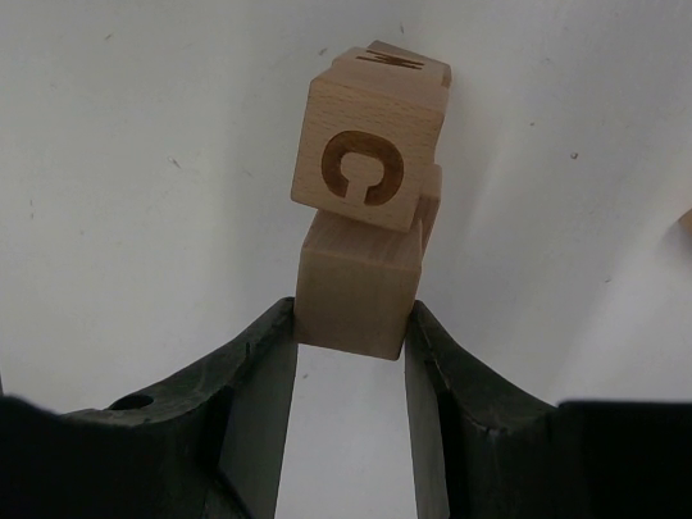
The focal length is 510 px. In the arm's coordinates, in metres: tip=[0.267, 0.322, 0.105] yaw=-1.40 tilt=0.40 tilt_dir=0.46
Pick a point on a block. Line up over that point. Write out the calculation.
Block: at (360, 269)
Spot straight below the gripper: (351, 309)
Gap right in the picture: about 0.006 m
Gap up in the picture: about 0.025 m
Picture right, in the arm's axes = (cos(yaw), sin(yaw)) = (cos(-1.40), sin(-1.40)) = (0.170, -0.985)
Picture up, in the arm's axes = (-sin(yaw), cos(yaw)) = (0.985, 0.170)
Move = gap right * picture right + gap up * picture up = 0.006 * (0.170, -0.985) + 0.025 * (0.985, 0.170) = (0.026, -0.002) m
New position = tip + move = (0.267, 0.322) + (0.026, -0.002) = (0.293, 0.320) m
Distance to move = sqrt(0.026^2 + (-0.002)^2) = 0.026 m
Lined up to begin with (within 0.02 m)? 0.026 >= 0.02, so no
